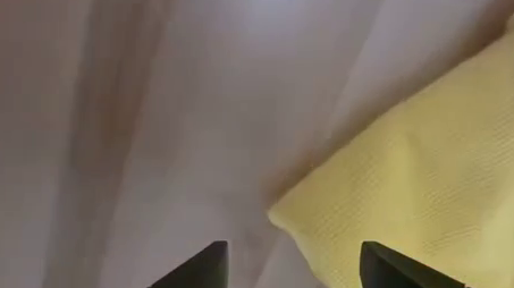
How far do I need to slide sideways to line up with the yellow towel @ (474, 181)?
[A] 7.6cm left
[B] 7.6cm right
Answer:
[B] 7.6cm right
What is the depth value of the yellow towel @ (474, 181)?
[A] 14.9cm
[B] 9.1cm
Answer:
[A] 14.9cm
